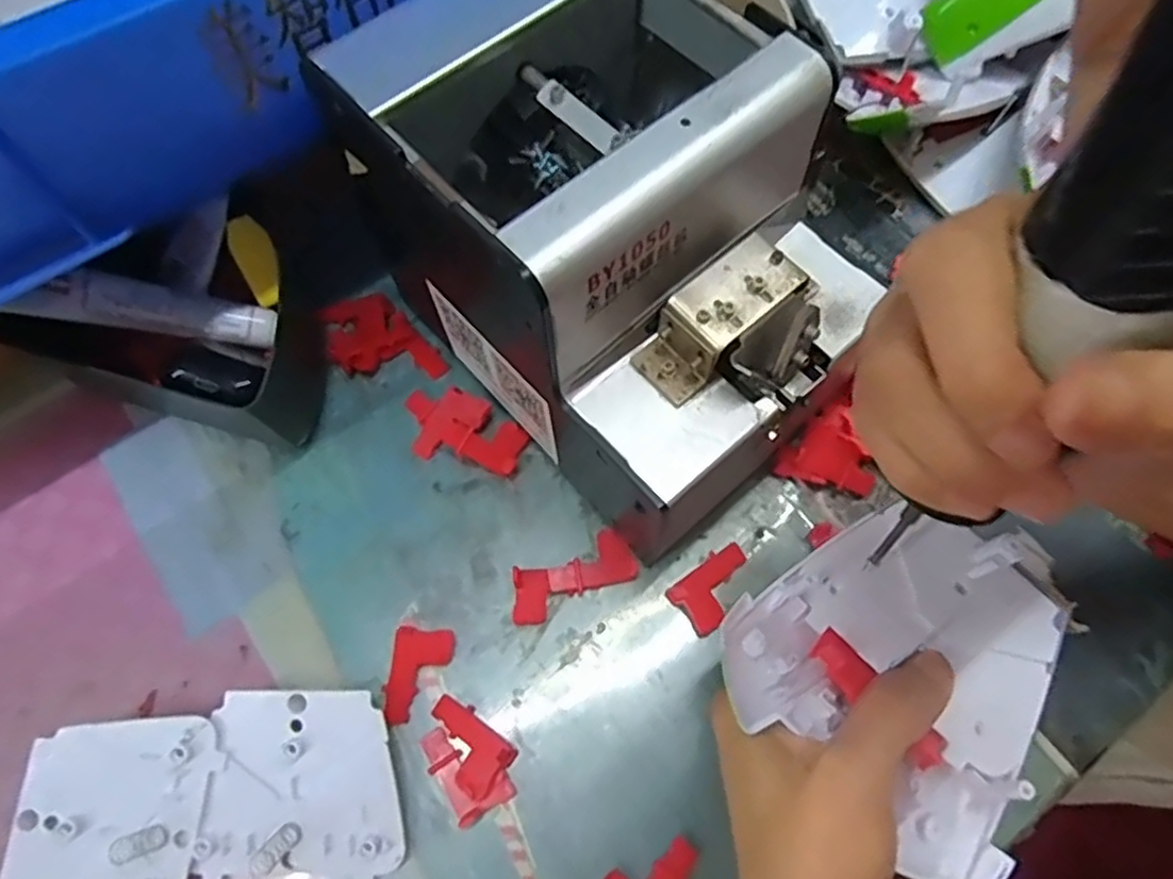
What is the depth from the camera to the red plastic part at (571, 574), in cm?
30.1
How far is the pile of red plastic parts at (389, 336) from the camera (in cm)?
34.5
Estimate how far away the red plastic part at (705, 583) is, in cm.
29.7
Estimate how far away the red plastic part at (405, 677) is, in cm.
28.6
